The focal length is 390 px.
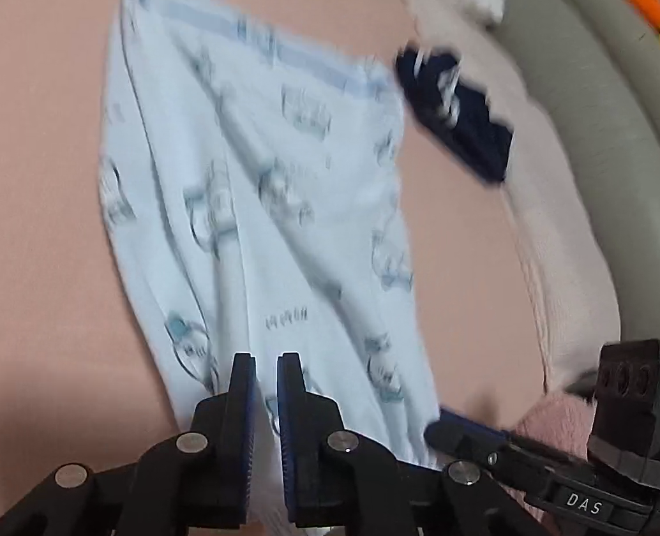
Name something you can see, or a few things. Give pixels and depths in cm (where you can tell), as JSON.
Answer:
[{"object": "grey sofa", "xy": [609, 127]}, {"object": "folded navy garment", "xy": [456, 115], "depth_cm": 44.0}]

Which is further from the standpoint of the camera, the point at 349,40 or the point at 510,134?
the point at 510,134

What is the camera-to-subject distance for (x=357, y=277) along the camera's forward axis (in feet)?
0.69

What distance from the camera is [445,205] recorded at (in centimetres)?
39.2

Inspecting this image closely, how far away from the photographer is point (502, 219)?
1.739 ft

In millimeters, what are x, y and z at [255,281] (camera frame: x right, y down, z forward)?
(-31, 6, 163)

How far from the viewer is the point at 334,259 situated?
201 millimetres

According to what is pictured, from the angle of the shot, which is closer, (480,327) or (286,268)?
(286,268)

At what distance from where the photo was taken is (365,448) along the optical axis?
0.08 m

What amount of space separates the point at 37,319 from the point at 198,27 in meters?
0.21

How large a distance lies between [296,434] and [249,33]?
0.27m

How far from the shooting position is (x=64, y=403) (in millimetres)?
109

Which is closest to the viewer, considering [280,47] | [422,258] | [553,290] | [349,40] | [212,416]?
[212,416]

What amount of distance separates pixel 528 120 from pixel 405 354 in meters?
0.78

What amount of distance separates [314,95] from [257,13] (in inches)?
4.13

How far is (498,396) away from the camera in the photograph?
35.0cm

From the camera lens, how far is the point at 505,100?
729 mm

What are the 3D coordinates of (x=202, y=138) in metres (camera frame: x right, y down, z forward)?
(-0.062, -0.065, 0.180)
